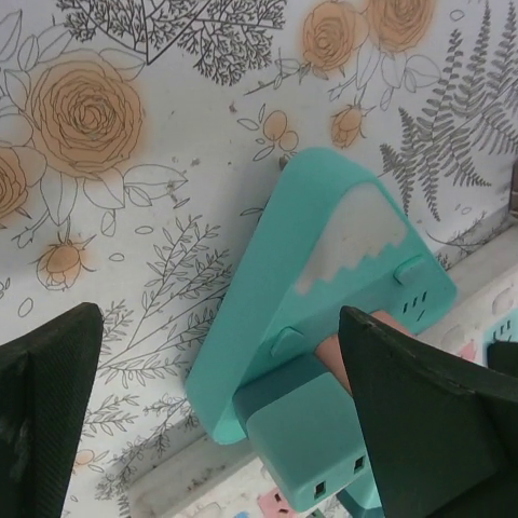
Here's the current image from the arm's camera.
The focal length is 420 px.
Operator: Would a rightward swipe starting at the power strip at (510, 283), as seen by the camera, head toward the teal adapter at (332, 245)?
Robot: no
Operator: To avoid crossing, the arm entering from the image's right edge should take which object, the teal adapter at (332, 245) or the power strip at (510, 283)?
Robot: the power strip
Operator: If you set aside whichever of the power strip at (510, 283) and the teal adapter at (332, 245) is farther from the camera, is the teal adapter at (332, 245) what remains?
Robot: yes
